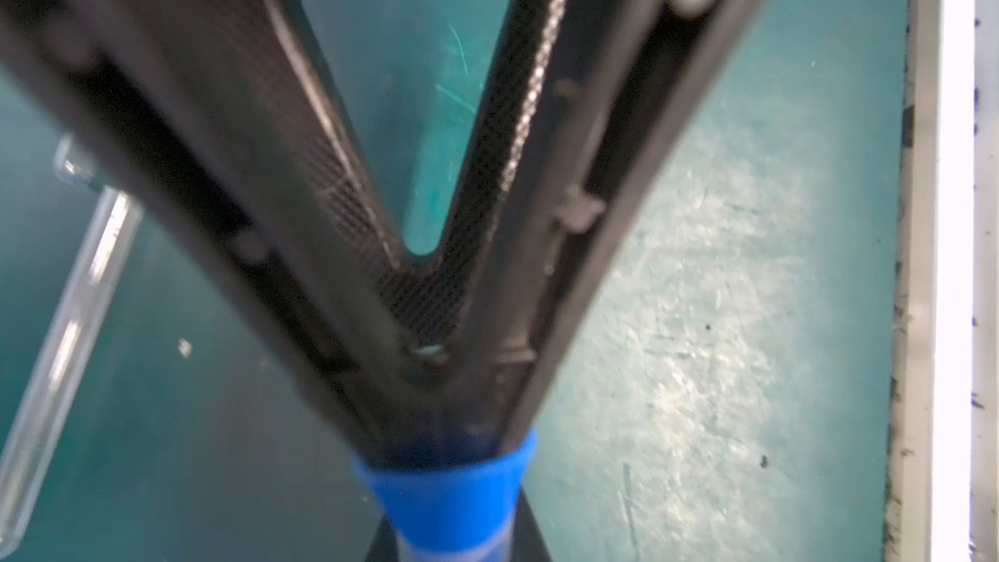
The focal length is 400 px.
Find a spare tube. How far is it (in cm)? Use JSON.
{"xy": [60, 335], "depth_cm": 17.9}
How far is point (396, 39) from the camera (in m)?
0.180
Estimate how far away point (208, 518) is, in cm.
15.7
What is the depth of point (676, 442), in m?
0.138
